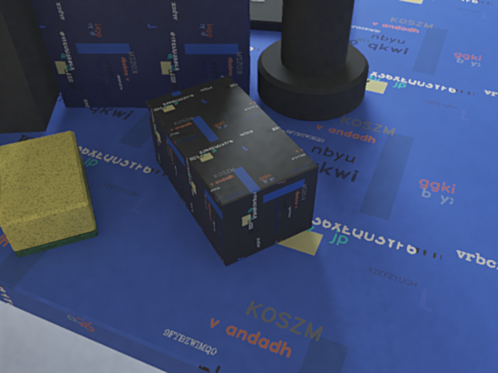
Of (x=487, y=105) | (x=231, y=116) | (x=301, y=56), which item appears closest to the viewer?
(x=231, y=116)

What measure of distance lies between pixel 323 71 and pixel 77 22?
20.8cm

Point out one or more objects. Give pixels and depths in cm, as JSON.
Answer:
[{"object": "box", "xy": [233, 168], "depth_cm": 31.9}]

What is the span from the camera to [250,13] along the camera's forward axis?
1.902 ft

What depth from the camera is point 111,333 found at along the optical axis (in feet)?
1.015

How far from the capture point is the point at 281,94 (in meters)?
0.440

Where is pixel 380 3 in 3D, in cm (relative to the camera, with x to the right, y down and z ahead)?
(16.2, -22.6, 62.2)

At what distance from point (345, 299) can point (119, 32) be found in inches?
10.93

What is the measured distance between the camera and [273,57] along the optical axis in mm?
464

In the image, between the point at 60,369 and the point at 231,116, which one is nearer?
the point at 231,116

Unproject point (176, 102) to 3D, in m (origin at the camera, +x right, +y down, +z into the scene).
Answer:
(-0.053, -0.061, 0.370)

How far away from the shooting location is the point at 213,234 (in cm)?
33.6

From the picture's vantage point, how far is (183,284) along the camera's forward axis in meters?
0.328

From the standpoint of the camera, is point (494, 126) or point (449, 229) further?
point (494, 126)

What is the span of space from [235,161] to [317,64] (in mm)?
155

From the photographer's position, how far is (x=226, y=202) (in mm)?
297

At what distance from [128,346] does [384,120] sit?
0.288 m

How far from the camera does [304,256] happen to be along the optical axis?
344 mm
